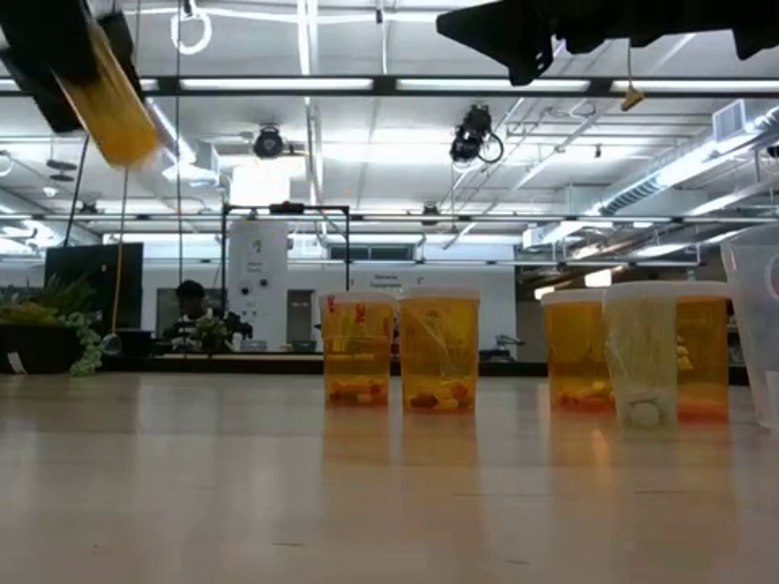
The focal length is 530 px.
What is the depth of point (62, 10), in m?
0.194
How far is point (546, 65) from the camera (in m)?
0.397
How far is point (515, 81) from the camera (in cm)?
41.4
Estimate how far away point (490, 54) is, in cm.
37.7
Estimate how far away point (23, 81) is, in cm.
24.6
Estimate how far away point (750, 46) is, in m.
0.352
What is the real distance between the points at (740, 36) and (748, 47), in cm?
1.1
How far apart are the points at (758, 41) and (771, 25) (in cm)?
1.1
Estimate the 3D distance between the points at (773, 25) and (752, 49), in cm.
1.9
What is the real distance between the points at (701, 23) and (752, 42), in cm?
4.1
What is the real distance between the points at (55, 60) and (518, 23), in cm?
31.4
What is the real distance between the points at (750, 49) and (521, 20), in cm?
14.9
